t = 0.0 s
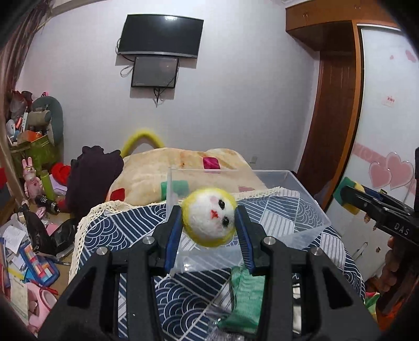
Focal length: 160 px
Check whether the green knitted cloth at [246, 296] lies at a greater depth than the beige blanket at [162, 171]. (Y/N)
N
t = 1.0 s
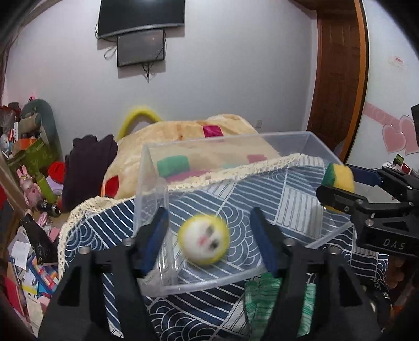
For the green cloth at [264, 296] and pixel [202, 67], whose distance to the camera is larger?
pixel [202, 67]
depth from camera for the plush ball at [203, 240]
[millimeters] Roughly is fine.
132
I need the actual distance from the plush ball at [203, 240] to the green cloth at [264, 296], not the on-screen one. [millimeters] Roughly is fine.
79
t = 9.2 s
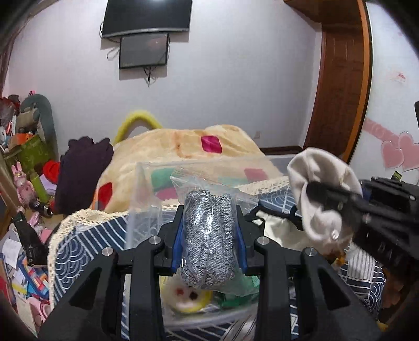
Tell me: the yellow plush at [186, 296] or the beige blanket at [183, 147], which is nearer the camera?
yellow plush
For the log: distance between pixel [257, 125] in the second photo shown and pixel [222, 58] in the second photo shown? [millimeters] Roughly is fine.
871
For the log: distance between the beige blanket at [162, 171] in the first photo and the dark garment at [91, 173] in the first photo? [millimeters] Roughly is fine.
329
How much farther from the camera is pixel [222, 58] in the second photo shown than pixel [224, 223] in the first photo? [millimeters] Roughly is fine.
1131
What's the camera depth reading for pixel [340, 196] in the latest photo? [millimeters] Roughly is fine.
86
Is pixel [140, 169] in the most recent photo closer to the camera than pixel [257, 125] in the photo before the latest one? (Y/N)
Y
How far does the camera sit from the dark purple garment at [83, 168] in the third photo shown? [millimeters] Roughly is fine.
492
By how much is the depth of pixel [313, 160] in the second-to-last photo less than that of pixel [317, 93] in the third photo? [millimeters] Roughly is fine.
1407
